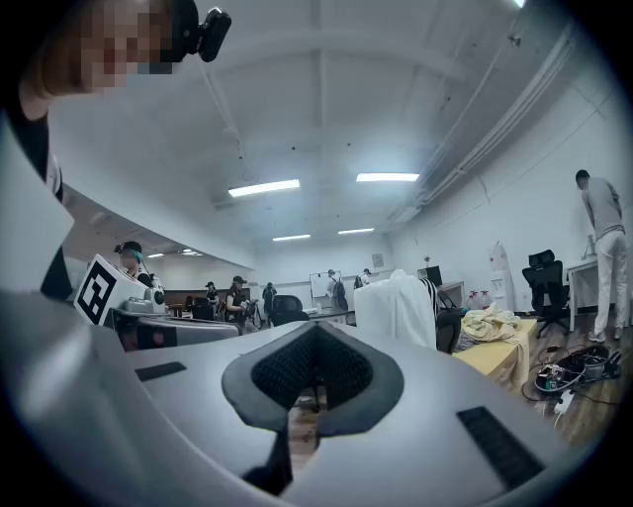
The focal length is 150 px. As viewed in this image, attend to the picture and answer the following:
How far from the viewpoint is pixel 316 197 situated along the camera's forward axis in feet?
13.755

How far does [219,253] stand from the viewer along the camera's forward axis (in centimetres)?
395.0

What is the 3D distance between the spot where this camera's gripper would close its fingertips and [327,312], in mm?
2697

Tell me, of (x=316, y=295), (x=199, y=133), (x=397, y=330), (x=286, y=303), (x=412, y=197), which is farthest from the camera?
(x=316, y=295)

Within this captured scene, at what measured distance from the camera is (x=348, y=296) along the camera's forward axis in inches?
224.24

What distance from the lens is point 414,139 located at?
2441 millimetres

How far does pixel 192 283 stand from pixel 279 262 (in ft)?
14.015

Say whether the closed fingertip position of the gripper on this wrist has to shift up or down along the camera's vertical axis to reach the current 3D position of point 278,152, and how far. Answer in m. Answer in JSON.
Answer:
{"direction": "up", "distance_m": 2.127}

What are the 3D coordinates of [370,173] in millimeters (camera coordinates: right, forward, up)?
(940, 2409, 1392)

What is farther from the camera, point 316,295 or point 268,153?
point 316,295

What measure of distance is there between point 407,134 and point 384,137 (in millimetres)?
533

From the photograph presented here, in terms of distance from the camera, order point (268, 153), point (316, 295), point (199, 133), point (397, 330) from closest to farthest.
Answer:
1. point (397, 330)
2. point (199, 133)
3. point (268, 153)
4. point (316, 295)

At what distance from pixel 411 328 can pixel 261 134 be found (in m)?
3.353

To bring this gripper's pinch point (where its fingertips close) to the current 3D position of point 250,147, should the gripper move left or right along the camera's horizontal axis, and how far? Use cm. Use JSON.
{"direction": "left", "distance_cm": 132.3}

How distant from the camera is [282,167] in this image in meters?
3.131

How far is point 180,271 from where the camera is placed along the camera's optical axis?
18.389ft

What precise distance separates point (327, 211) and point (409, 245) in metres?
3.195

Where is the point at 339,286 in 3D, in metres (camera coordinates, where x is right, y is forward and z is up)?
(0.671, 4.454, -1.065)

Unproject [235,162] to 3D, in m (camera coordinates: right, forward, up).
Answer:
(-1.754, 2.691, 1.905)

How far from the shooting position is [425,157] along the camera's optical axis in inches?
111.85

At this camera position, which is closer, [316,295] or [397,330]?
[397,330]

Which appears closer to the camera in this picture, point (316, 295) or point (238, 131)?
point (238, 131)

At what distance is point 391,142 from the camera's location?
2.597 m

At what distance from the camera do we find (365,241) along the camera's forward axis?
619.0cm

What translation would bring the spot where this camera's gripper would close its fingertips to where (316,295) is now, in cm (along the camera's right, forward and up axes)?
(-2.3, 582.1, -173.0)

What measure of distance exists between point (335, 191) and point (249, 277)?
5021mm

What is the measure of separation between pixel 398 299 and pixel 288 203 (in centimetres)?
434.2
